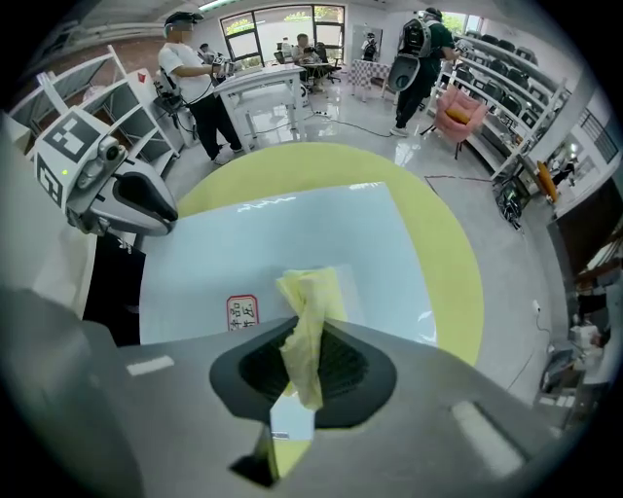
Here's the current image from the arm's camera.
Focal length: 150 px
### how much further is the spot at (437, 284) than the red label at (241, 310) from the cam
4.8 centimeters

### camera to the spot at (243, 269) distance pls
12.5 centimeters

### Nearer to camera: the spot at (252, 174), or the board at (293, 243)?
The board at (293, 243)

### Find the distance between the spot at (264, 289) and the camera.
11.7 centimeters

